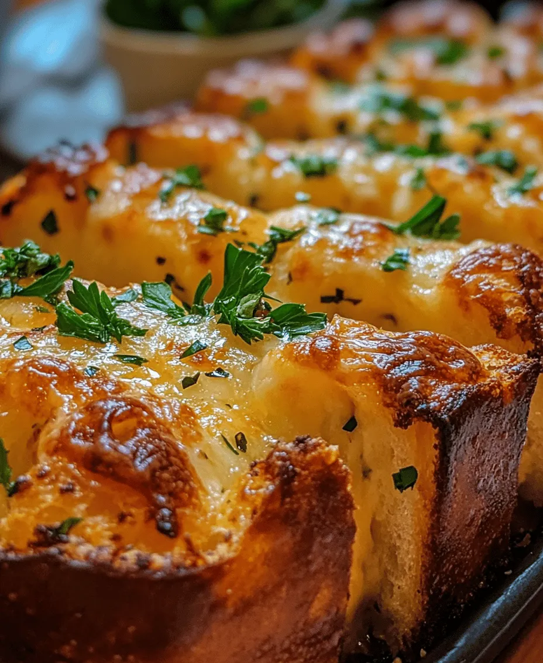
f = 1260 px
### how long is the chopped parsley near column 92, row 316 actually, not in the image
0.8 in

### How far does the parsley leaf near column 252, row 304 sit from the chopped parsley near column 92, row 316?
1.4 in

